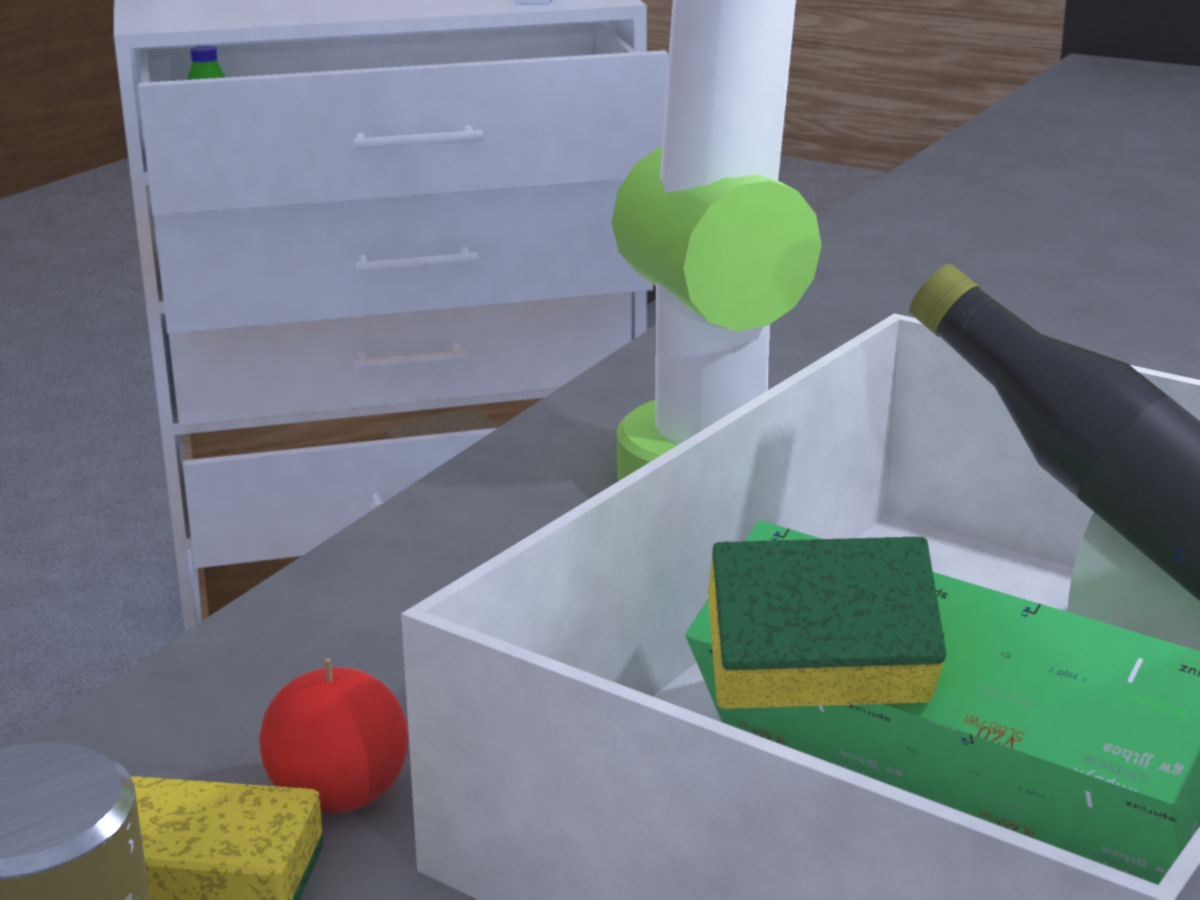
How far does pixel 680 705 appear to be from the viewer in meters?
0.854

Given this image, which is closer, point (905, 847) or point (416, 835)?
point (905, 847)

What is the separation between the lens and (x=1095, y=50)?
210.6cm

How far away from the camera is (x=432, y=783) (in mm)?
723

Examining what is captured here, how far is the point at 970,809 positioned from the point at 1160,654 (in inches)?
4.24

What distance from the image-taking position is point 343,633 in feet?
3.032

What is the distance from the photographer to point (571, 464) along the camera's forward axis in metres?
1.106

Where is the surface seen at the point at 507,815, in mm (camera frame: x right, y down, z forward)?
(-35, 140, 702)

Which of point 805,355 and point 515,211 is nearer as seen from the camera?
point 805,355

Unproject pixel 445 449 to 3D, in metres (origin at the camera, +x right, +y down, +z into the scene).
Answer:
(-0.185, -0.001, 2.201)

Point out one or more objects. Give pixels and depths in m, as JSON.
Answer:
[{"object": "box", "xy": [1022, 727], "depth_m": 0.713}]

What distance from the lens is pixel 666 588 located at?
84.8cm

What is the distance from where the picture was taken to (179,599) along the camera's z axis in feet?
8.104

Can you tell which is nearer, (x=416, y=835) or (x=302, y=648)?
(x=416, y=835)

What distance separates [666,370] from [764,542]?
1.042 feet

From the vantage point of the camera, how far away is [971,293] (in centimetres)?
84.3

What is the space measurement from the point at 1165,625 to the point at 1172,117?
113.8cm

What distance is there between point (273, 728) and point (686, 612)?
0.686ft
